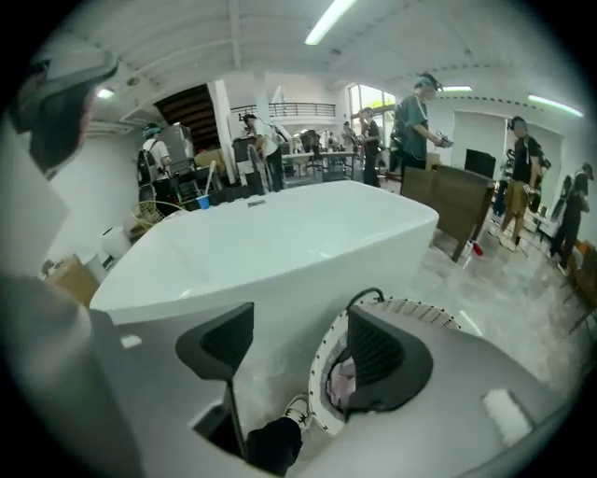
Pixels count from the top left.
What's the depth of the surface at column 283, row 245 in this frame? Tell me briefly. -> It's 948 mm away.
basket visible? -> Yes.
From where this photo was taken, how far away is the surface at column 340, row 300? Tell me briefly. -> I'd say 411 mm.
